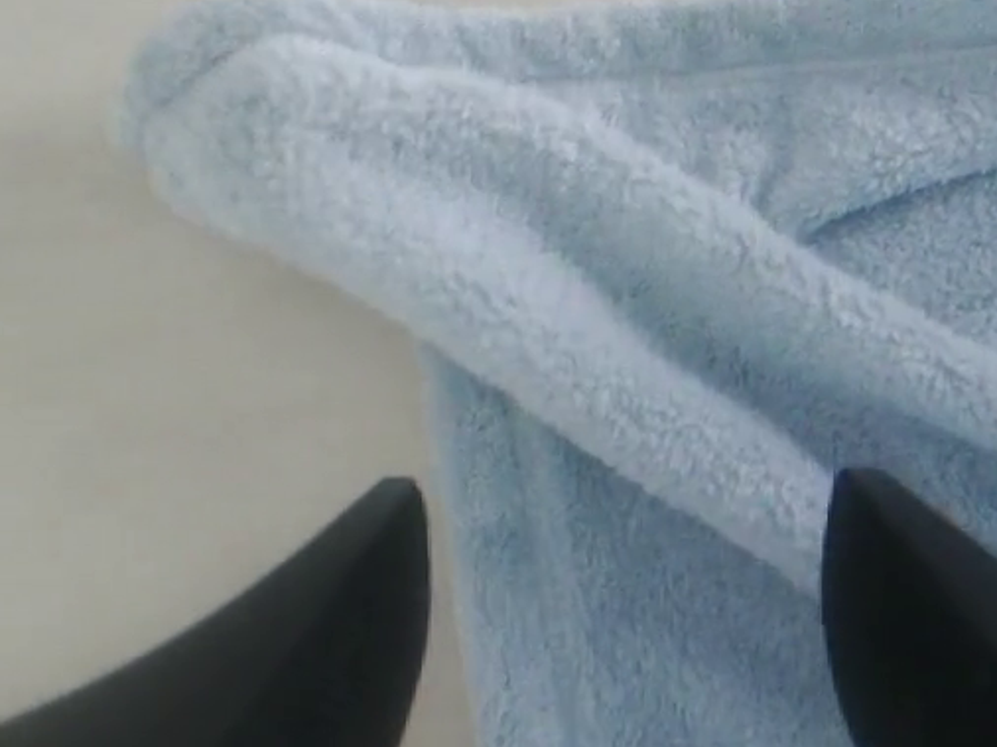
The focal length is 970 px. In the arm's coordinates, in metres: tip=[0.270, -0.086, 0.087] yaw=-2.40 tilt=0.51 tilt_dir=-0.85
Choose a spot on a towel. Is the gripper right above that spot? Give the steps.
Towel: at (712, 249)
Where the gripper would land: (628, 540)
Error right in the picture ≈ 0.018 m
Error up in the picture ≈ 0.061 m
Picture right, in the arm's axes = (cos(yaw), sin(yaw)) = (cos(-2.40), sin(-2.40)) = (-0.737, -0.675)
Picture up, in the arm's axes = (-sin(yaw), cos(yaw)) = (0.675, -0.737)
Move = error right × picture right + error up × picture up = 0.018 × (-0.737, -0.675) + 0.061 × (0.675, -0.737) = (0.028, -0.057) m
New position = tip + move = (0.270, -0.086) + (0.028, -0.057) = (0.298, -0.143) m
Length of the move = √(0.028² + (-0.057)²) = 0.064 m
Lined up (within 0.02 m)? 0.064 ≥ 0.02, so no
